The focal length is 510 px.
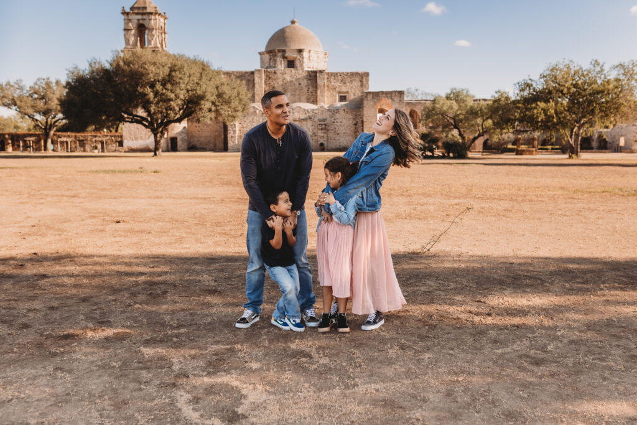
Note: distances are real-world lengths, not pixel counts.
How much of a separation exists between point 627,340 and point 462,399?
1367 mm

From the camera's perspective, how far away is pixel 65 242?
5.94 m

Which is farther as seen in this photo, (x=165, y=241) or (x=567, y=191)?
(x=567, y=191)

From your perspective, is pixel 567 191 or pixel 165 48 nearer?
pixel 567 191

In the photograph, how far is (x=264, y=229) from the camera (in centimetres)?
325

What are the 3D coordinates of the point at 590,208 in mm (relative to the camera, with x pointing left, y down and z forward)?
(-4753, -76, 8836)

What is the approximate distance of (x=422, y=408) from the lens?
7.27ft

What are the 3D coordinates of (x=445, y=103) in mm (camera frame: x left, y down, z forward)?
(-10298, -8856, 41156)

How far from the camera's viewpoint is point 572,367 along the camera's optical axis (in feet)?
8.62

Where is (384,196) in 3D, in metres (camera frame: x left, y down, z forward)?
(-1.41, -0.33, 10.84)

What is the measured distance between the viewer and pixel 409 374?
8.37 feet

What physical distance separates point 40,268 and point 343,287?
323 cm

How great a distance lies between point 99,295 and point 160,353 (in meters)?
1.40

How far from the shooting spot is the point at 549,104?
26359mm

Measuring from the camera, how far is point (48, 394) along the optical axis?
232cm

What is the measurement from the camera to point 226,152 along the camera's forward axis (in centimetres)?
4350

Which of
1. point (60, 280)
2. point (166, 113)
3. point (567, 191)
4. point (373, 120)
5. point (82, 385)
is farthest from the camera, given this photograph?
point (373, 120)

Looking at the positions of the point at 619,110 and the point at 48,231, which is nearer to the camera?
the point at 48,231

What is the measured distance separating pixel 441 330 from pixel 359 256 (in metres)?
0.70

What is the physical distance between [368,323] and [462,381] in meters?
0.88

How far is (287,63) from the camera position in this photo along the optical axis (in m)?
49.2

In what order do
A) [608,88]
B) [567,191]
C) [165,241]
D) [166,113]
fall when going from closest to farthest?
1. [165,241]
2. [567,191]
3. [608,88]
4. [166,113]

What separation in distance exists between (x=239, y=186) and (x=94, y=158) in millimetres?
19855
